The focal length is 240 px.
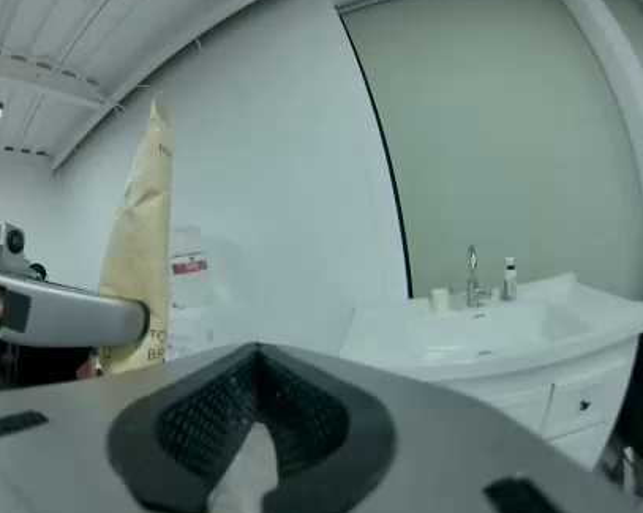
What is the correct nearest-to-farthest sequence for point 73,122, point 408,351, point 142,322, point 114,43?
1. point 142,322
2. point 408,351
3. point 114,43
4. point 73,122

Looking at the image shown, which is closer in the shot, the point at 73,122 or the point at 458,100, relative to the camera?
the point at 458,100

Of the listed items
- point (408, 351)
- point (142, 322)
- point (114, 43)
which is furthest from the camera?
point (114, 43)

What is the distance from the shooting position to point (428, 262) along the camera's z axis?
1.139 metres

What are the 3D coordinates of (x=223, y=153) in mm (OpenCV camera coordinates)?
(-550, -588, 1204)

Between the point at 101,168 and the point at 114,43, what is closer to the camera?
the point at 114,43

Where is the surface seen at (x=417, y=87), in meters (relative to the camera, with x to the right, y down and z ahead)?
(0.531, -0.842, 1.040)

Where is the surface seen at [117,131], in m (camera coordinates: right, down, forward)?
(-1.810, -1.113, 1.480)

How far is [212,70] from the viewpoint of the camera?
3.788 ft

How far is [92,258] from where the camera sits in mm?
1766

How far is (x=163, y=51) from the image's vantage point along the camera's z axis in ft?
3.432

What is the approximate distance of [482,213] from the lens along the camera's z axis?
1045mm

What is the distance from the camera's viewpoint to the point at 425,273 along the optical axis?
114.8 centimetres

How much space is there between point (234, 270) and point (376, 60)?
1418 millimetres

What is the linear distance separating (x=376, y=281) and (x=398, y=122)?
2.593ft

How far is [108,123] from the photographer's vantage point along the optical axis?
1524mm

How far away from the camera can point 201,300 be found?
1.184 metres

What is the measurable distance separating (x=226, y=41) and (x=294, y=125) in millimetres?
869

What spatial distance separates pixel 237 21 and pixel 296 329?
77.00 inches

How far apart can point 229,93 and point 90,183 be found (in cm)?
193.1

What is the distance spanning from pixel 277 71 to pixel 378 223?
974 millimetres

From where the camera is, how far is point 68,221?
1.920 meters
